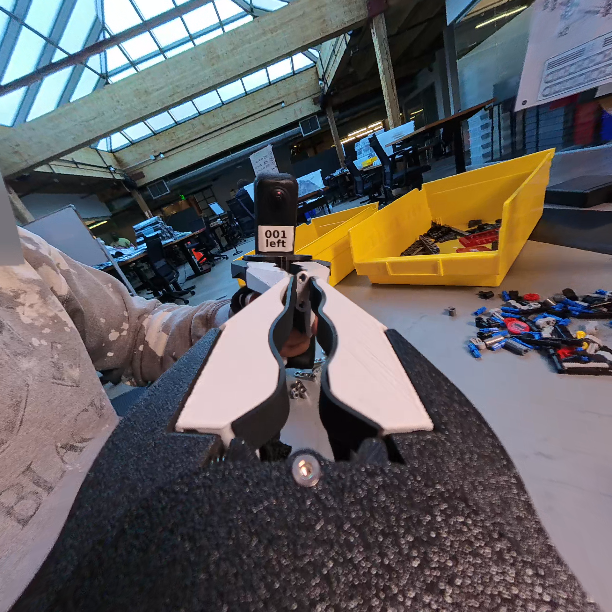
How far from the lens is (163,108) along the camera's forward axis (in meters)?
4.261

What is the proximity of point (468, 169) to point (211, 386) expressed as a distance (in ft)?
20.433

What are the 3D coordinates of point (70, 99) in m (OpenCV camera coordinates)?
(-4.256, -3.731, 4.642)

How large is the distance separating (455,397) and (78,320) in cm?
39.1

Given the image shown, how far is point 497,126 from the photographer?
4.386 m

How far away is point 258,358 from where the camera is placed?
3.29 inches

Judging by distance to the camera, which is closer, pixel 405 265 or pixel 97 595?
pixel 97 595

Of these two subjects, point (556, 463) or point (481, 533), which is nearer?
point (481, 533)

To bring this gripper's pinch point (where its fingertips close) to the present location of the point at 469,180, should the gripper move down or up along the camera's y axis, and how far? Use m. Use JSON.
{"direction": "up", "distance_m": 0.230}

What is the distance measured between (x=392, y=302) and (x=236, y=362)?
1.079 feet

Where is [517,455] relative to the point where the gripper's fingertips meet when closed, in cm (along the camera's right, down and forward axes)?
(13.1, 10.7, 0.6)

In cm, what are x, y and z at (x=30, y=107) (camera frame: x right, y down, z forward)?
(-465.5, -336.1, 434.3)

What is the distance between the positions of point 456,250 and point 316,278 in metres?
0.372

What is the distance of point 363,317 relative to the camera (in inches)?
4.04

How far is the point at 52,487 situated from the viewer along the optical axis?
0.199 meters

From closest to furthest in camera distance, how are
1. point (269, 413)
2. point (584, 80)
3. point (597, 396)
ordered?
1. point (269, 413)
2. point (597, 396)
3. point (584, 80)

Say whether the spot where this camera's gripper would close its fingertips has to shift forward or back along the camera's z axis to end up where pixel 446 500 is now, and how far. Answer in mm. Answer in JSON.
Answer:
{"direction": "back", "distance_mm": 105}

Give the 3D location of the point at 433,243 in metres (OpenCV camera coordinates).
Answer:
(0.236, -0.116, 0.478)

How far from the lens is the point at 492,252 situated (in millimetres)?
287

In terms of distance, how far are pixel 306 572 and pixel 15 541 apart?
25.3 centimetres

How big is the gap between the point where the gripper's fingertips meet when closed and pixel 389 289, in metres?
0.291

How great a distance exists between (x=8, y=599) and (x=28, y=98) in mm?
6984

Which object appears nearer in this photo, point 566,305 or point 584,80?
point 584,80

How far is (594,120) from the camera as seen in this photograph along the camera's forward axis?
3.325 m

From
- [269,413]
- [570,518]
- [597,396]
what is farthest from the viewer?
[597,396]

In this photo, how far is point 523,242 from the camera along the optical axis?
36.0cm

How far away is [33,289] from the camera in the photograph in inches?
10.06
